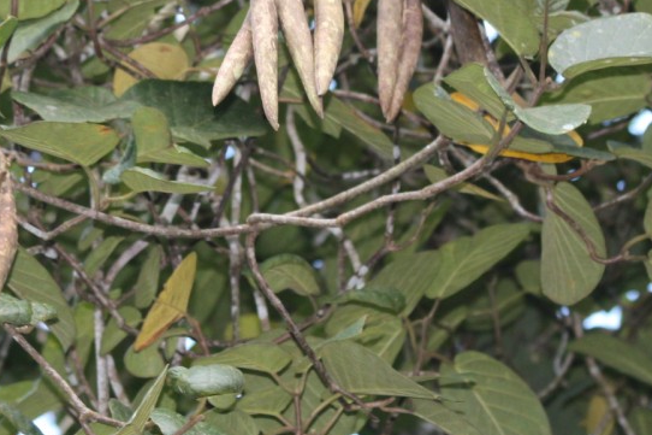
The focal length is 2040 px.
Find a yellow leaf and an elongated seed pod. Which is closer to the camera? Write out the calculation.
Yellow leaf: at (514, 152), depth ≈ 114.7 cm
Elongated seed pod: at (265, 27), depth ≈ 95.4 cm
Compare the depths: 95.4 < 114.7
Answer: elongated seed pod
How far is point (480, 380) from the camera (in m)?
1.313
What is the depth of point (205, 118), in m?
1.168
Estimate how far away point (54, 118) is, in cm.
112.4
